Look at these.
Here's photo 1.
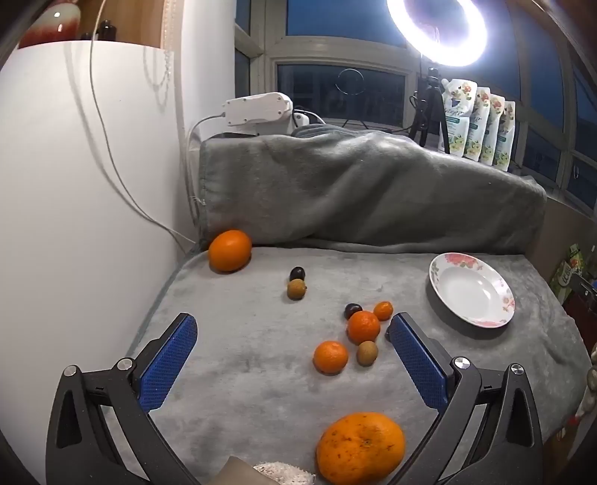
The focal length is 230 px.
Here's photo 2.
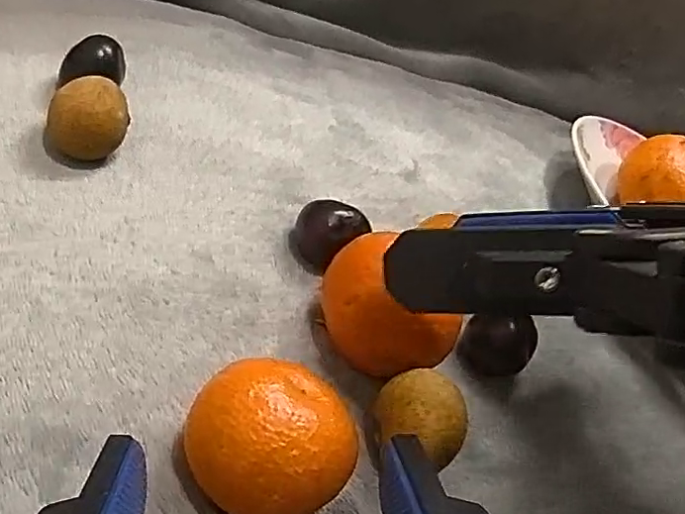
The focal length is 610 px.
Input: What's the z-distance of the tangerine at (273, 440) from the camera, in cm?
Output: 11.5
